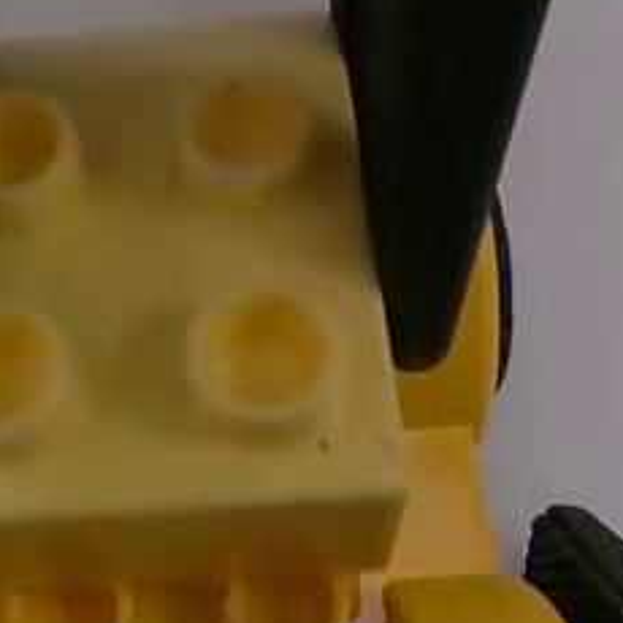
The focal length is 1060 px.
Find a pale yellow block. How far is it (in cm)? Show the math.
Pixel: (125, 339)
Edge pixels: (121, 33), (149, 577)
Size in the image = √((149 − 121)² + (577 − 33)²) = 545 px
True size ≈ 3.9 cm
Distance = focal length × true size / size in the image = 1060 × 3.9 / 545 = 7.6 cm
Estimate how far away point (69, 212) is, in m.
0.073
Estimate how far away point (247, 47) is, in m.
0.078
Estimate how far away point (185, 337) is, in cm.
6.9
